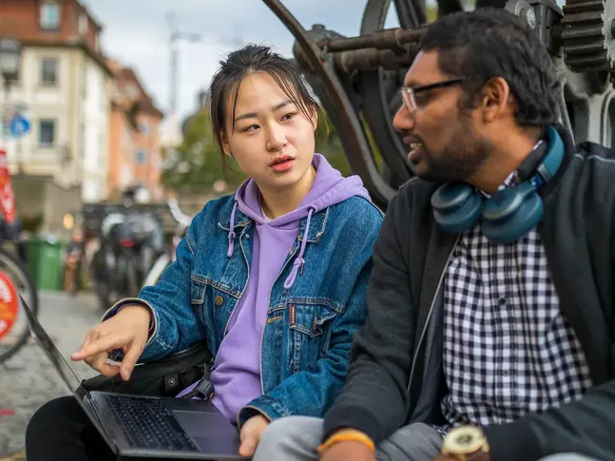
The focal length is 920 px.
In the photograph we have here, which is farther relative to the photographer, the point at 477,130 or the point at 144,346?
the point at 144,346

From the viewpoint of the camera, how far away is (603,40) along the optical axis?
10.3 feet

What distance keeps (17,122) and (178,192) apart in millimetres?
29671

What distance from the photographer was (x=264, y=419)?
1903mm

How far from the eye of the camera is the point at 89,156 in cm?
5779

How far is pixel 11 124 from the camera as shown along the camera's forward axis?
2795 cm

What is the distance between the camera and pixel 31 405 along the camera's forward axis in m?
5.09

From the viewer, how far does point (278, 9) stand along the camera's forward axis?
3.44 meters

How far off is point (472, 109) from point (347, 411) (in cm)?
61

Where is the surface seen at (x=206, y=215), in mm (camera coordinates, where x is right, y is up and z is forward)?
(-267, 40, 2457)

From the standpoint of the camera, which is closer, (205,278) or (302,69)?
(205,278)

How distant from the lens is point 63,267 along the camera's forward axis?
24.0 m

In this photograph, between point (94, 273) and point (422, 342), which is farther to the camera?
point (94, 273)

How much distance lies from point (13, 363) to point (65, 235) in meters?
31.0

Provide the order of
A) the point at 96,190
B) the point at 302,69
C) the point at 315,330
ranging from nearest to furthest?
the point at 315,330 → the point at 302,69 → the point at 96,190

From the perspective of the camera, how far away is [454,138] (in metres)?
1.74

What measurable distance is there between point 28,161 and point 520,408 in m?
53.9

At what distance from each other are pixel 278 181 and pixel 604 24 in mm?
1478

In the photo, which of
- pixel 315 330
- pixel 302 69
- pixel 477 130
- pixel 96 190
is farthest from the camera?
pixel 96 190

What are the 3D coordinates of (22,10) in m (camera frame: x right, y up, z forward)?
(-17.12, 13.19, 56.06)

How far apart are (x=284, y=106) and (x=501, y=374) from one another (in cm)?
88

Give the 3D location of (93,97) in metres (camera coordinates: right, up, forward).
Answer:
(-13.51, 8.42, 58.85)

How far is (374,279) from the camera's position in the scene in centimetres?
198
